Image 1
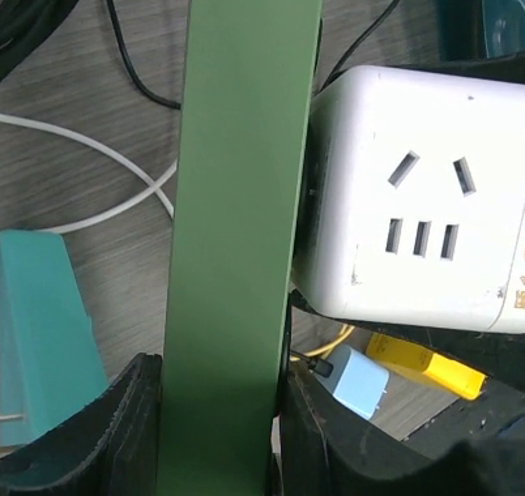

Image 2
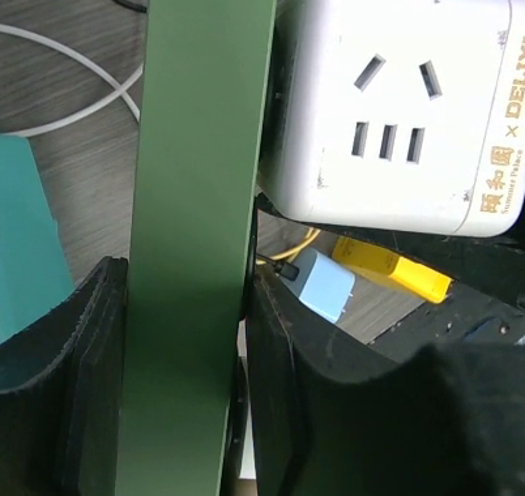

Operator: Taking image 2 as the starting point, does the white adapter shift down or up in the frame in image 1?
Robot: down
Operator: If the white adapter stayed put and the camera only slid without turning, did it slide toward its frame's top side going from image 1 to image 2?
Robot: no
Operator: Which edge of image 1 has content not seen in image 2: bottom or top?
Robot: top
